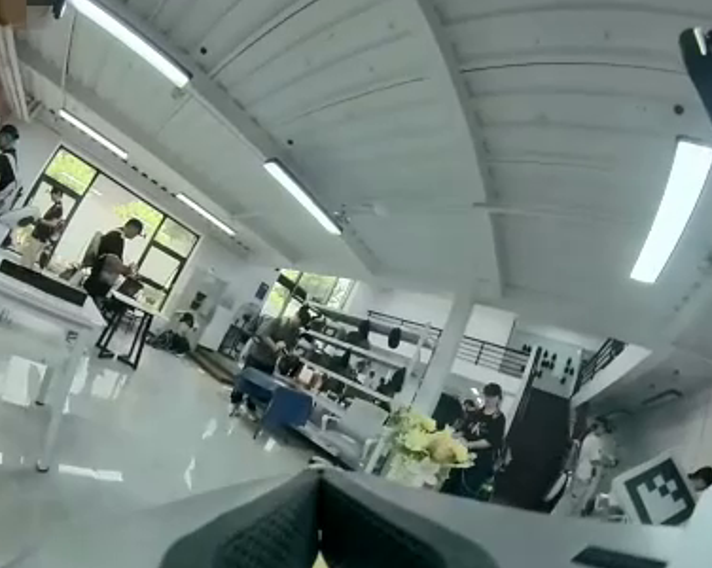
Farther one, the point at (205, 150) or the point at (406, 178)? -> The point at (205, 150).
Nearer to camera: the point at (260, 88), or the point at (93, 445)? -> The point at (93, 445).
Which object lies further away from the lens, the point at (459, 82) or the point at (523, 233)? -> The point at (523, 233).
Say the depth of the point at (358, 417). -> 9.2ft.
